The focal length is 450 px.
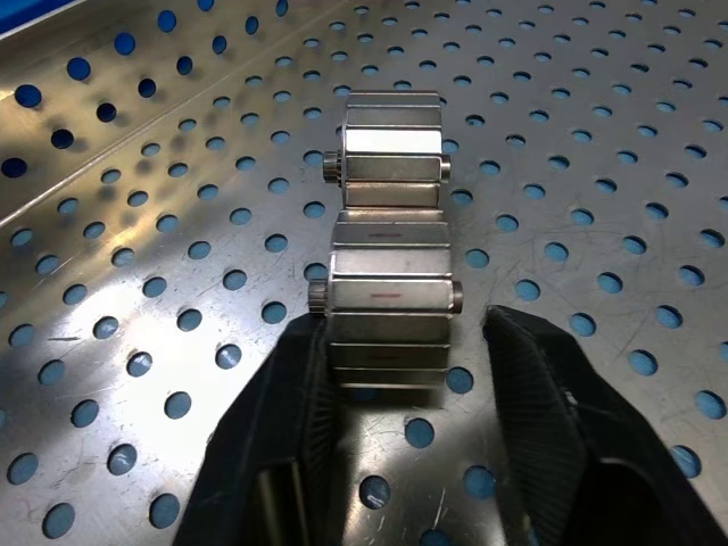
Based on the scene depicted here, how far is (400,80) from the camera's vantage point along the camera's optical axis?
15.5 cm

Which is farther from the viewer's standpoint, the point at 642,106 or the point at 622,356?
the point at 642,106

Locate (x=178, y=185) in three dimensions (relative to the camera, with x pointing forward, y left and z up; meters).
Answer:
(0.133, 0.053, 0.026)

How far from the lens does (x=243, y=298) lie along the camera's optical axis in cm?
11.3

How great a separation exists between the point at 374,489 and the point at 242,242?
0.230 feet

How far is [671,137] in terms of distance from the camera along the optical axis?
0.135 meters

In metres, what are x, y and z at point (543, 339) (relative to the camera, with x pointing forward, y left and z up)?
(0.078, -0.033, -0.012)

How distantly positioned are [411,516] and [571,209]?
0.291ft

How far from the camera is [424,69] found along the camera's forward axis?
0.157m

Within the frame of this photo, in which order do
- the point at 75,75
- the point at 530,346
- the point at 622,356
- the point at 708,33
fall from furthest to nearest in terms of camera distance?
the point at 708,33, the point at 75,75, the point at 622,356, the point at 530,346

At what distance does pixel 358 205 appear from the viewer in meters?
0.105

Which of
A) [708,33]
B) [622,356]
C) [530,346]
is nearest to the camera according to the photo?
[530,346]

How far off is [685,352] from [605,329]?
0.057 ft

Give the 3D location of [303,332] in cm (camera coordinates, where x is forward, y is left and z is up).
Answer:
(8.7, 1.0, -1.2)

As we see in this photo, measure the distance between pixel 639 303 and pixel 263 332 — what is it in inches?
3.61

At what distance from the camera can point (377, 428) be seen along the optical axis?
0.096m

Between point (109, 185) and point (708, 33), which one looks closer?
point (109, 185)

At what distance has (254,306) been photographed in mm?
112

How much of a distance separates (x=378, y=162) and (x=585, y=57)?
109 millimetres

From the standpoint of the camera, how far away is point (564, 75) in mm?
153

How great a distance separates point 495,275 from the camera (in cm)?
11.3

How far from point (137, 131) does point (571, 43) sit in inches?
6.13
